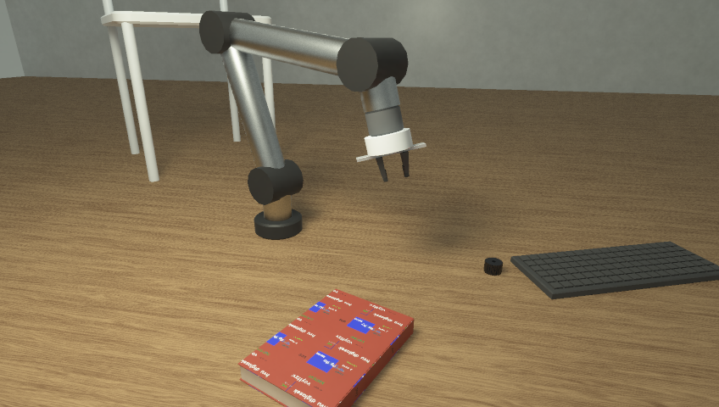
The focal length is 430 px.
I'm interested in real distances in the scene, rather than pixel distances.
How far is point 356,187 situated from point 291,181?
0.36m

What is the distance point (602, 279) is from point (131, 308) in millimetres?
776

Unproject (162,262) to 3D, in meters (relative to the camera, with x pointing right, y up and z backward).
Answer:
(-0.373, -0.112, -0.807)

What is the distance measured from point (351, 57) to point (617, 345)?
22.14 inches

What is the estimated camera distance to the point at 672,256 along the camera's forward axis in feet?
2.65

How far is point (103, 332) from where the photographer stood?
24.15 inches

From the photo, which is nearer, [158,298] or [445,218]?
[158,298]

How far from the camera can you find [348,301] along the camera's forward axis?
0.65 m

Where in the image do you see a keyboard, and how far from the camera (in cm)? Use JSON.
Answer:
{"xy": [615, 269], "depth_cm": 76.5}

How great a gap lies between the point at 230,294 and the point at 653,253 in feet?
2.60

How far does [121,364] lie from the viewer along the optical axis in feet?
1.82

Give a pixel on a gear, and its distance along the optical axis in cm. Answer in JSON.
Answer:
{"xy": [493, 266], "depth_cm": 76.4}

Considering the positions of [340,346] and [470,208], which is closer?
[340,346]

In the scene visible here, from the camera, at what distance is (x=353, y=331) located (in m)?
0.58

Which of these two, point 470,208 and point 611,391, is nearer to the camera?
point 611,391

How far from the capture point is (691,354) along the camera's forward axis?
0.58 meters

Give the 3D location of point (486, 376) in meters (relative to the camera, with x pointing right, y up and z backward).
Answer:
(0.160, -0.219, -0.538)

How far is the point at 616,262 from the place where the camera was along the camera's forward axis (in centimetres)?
78.5

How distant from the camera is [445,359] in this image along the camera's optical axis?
0.57 meters
